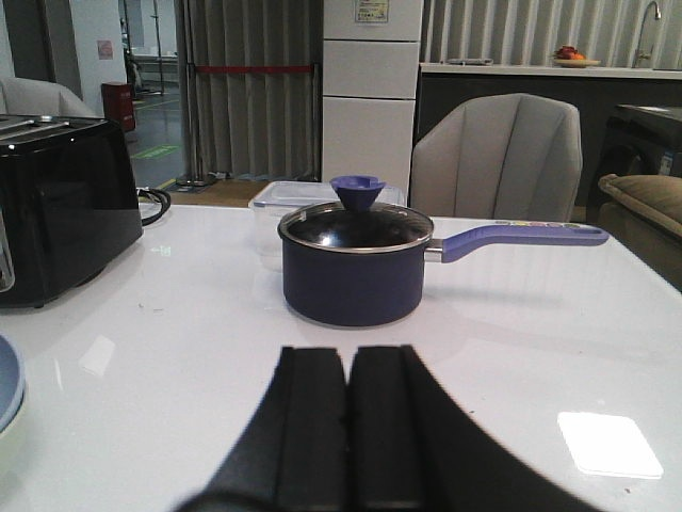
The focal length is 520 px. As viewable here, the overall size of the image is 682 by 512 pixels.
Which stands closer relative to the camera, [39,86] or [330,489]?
[330,489]

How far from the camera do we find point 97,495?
0.338 m

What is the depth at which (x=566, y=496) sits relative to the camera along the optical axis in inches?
2.84

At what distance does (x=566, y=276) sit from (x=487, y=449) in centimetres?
67.0

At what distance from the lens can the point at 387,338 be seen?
0.531 m

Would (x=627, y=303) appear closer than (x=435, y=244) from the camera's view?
No

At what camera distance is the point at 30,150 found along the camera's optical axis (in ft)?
1.735

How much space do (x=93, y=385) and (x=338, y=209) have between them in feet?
1.017

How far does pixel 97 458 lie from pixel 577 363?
0.415m

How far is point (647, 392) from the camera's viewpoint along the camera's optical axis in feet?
1.504

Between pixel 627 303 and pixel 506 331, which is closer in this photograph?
pixel 506 331

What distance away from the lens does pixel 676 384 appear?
470 millimetres

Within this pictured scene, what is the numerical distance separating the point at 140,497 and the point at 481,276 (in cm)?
48.3

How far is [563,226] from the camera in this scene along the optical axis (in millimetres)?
551

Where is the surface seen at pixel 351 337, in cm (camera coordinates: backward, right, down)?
(-52.9, 1.4, 9.5)

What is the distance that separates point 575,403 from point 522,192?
1.195 meters

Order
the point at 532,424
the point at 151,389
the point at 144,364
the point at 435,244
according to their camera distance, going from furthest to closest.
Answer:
the point at 435,244, the point at 144,364, the point at 151,389, the point at 532,424

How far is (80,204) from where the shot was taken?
0.606 meters

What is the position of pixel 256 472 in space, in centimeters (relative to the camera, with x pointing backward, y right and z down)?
(-7.8, -1.2, 3.4)

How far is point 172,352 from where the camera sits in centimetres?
49.8

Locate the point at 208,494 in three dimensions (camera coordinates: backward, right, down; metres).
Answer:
(-0.074, -0.018, 0.035)

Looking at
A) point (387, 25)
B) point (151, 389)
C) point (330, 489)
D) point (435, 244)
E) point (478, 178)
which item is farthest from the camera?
point (387, 25)

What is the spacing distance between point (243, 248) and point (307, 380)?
0.678 metres
